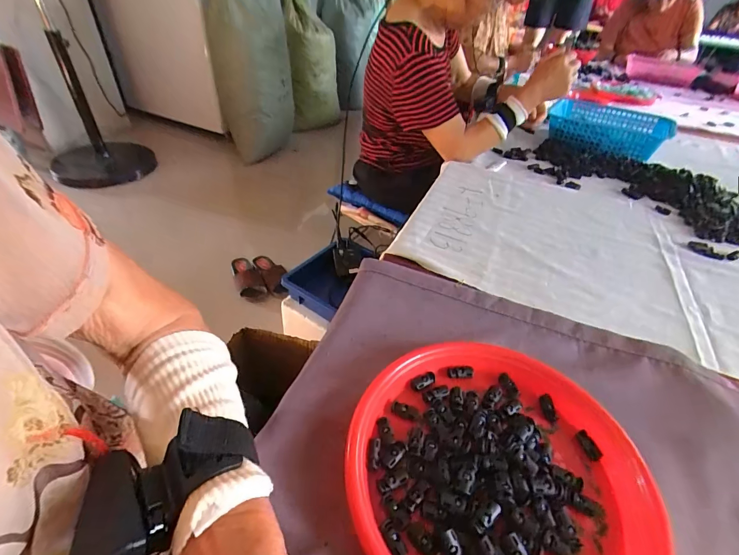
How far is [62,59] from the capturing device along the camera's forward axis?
145.1 centimetres

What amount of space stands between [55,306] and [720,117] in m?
2.043

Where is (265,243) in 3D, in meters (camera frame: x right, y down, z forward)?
(-0.541, -0.179, 1.917)

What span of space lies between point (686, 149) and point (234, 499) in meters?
1.352

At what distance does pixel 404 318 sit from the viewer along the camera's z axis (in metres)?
0.475

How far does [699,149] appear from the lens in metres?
1.040

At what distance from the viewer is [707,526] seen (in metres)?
0.323

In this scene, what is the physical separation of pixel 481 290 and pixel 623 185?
0.567m

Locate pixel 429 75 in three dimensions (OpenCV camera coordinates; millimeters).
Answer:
(138, -464, 847)

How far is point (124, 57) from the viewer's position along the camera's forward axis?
191.8 centimetres

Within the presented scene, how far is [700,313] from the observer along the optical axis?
1.720 ft

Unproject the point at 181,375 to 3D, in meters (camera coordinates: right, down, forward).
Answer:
(-0.126, 0.066, 0.248)

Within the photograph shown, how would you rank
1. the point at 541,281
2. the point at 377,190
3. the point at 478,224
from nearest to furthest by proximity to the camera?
the point at 541,281
the point at 478,224
the point at 377,190

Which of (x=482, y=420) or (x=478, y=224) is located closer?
(x=482, y=420)

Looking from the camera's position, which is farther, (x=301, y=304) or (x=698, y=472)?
(x=301, y=304)

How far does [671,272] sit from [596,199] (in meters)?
0.239

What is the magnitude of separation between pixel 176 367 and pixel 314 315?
663mm

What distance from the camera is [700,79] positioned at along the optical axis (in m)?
1.704

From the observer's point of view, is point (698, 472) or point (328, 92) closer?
point (698, 472)

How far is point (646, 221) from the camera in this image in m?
0.713

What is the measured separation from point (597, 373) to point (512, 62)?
1.741 meters

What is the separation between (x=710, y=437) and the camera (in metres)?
0.369

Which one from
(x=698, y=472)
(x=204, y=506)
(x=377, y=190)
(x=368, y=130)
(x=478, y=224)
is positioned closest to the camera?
(x=204, y=506)
